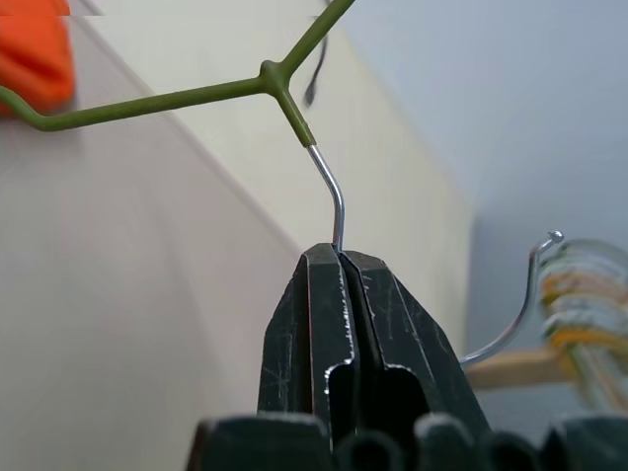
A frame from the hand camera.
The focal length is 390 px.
Between the spot at pixel 220,199 and the spot at pixel 267,366, the object deeper in the scene is the spot at pixel 220,199.
The camera sees the spot at pixel 27,64 at a depth of 184 millimeters.
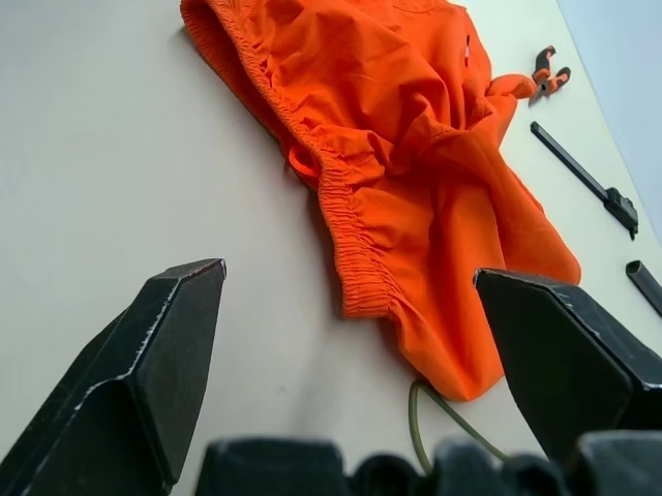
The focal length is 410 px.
Between the spot at pixel 204,371 and the spot at pixel 600,412, the object deeper in the scene is the spot at pixel 204,371.
The camera sees the spot at pixel 282,244 at a depth of 199 millimeters.
